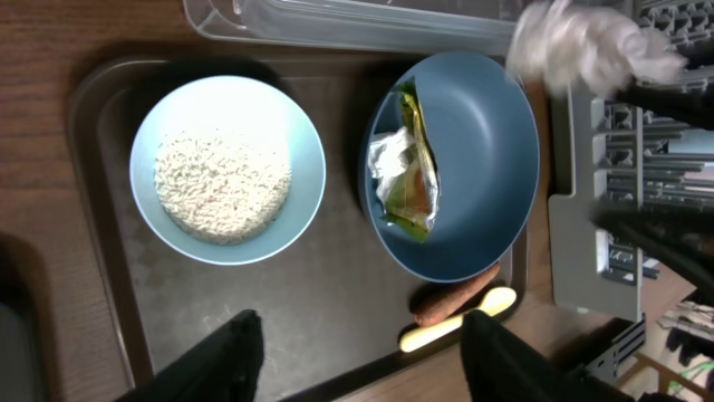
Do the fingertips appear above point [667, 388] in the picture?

yes

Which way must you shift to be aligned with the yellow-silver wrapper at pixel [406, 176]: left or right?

right

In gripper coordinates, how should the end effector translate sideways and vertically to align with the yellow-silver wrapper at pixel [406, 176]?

right: 4.0 cm, down: 4.6 cm

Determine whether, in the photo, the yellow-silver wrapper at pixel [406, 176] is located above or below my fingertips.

above

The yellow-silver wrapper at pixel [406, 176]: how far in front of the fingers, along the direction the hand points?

around 21.7 cm

